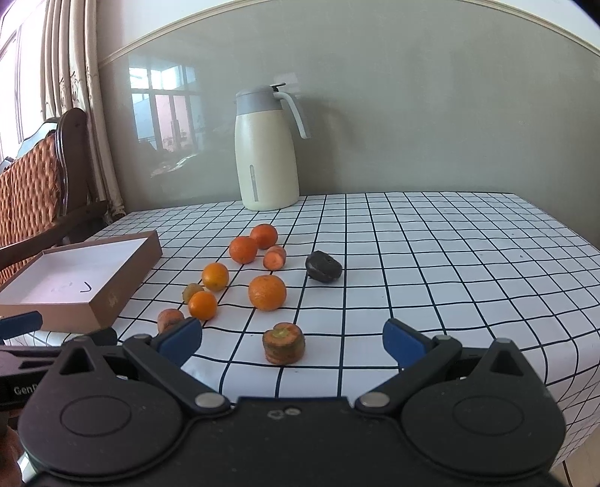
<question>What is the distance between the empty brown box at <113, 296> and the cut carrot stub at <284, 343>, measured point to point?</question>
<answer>About 233 millimeters.</answer>
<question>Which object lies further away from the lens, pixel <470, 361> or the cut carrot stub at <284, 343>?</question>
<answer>The cut carrot stub at <284, 343>.</answer>
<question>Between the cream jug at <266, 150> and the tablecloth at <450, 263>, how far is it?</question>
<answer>About 413 millimeters.</answer>
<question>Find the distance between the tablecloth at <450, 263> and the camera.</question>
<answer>About 328 millimeters.</answer>
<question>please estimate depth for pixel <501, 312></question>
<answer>About 225 millimeters.</answer>
